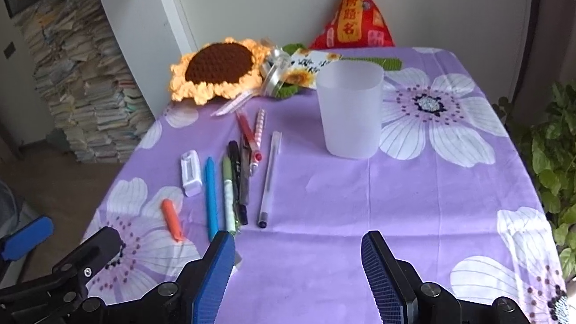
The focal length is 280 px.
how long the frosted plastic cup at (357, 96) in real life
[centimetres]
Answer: Around 11.3 cm long.
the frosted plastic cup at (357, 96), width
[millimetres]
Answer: Something like 64 mm.
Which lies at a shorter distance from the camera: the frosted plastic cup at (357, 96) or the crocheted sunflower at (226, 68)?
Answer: The frosted plastic cup is in front.
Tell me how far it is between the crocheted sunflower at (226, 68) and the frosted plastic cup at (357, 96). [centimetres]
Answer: I get 26.9 cm.
